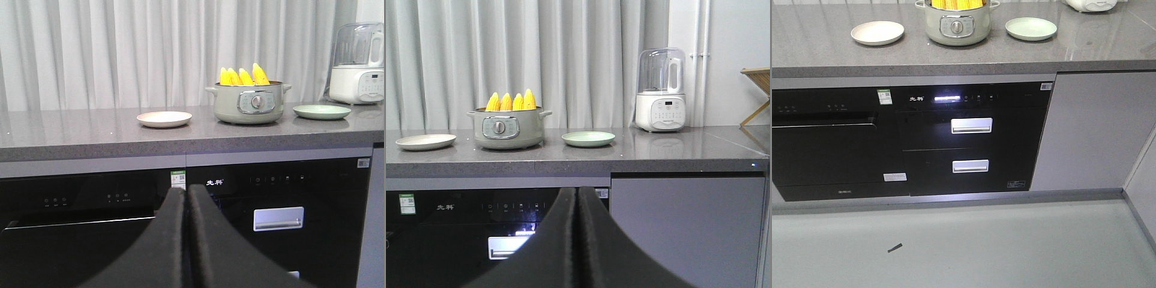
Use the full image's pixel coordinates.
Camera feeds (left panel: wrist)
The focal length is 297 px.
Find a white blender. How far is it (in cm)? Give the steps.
Location: (365, 63)
Edge pixels: (356, 23), (356, 104)
Size in pixels = 104 - 23 = 81 px
Real size ≈ 36.2 cm
Depth = focal length · real size / size in pixels = 297 · 36.2 / 81 = 132.7 cm
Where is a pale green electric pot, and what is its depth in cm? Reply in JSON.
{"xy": [249, 104], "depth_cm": 95.0}
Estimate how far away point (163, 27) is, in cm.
139.9
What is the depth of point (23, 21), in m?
1.361
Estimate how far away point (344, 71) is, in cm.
136.9
